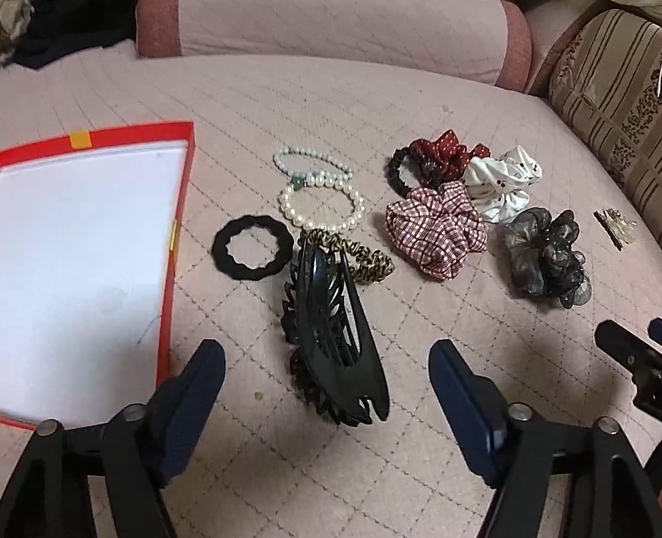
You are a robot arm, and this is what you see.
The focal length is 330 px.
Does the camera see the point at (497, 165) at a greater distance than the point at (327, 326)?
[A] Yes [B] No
A
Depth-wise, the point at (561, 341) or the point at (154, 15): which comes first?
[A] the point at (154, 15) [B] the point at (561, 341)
B
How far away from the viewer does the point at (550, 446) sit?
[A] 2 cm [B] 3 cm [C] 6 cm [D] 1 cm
C
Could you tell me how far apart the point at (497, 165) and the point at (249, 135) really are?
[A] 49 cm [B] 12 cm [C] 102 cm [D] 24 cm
D
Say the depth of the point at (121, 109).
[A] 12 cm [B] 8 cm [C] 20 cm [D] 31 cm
D
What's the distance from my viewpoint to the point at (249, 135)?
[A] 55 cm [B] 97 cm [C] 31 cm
C
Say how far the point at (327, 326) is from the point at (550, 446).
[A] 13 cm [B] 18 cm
A
